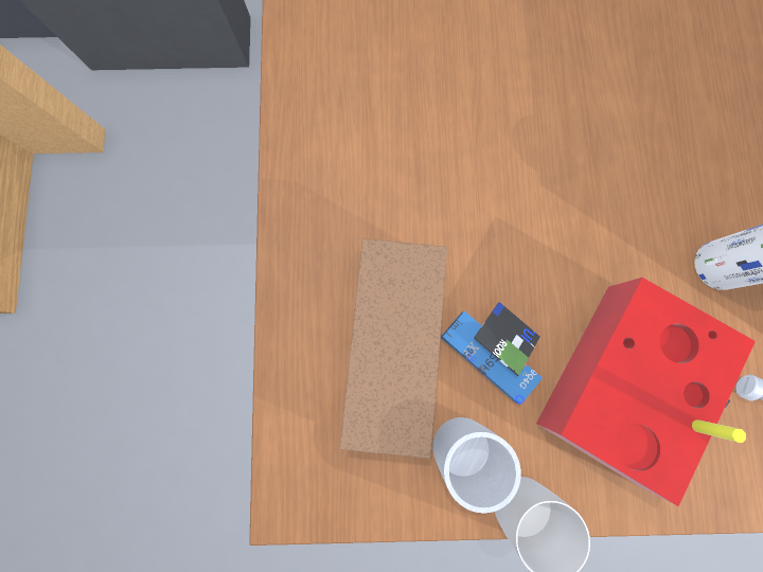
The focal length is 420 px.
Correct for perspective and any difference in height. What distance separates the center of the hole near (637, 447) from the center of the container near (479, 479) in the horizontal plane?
about 18cm

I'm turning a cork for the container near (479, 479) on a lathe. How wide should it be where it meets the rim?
about 7cm

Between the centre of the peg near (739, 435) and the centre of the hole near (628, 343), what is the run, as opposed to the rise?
about 11cm

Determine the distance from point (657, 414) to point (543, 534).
about 19cm

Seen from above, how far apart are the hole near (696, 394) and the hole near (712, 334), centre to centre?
about 7cm

